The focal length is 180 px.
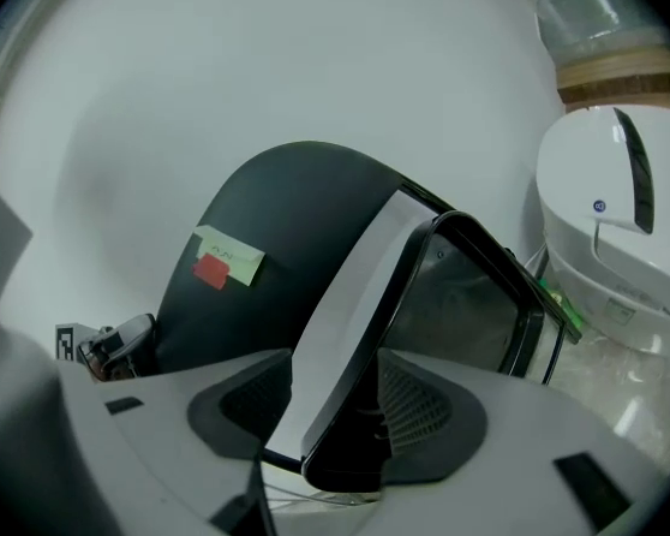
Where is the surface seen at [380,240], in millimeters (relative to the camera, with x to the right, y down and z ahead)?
(74, -44, 291)

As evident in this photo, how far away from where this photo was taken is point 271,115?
22.2 cm

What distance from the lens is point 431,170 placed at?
0.292 m

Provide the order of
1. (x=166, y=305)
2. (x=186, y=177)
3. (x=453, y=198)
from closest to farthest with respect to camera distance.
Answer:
1. (x=166, y=305)
2. (x=186, y=177)
3. (x=453, y=198)

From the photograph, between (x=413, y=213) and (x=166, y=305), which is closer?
(x=166, y=305)

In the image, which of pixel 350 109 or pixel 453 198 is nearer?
pixel 350 109

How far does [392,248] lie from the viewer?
0.298m

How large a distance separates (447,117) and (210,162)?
0.448m

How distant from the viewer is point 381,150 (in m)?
0.267

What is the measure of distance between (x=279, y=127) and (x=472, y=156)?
0.389 m

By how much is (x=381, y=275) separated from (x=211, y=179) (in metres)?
0.318

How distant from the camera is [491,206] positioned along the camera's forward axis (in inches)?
13.36

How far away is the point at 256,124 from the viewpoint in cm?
22.2

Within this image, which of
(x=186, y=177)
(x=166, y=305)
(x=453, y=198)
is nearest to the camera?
(x=166, y=305)

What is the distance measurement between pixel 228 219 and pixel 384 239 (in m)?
0.232

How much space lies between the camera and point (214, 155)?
222 millimetres

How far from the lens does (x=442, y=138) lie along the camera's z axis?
27.8cm

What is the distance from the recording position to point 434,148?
0.921 feet

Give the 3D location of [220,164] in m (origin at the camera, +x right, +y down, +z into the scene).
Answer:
(-0.178, -0.161, 0.228)

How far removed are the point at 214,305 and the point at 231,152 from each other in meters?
0.229

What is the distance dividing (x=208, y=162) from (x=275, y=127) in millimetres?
120

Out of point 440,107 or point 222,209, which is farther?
point 440,107

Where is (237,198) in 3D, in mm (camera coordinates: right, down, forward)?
(-118, -83, 194)
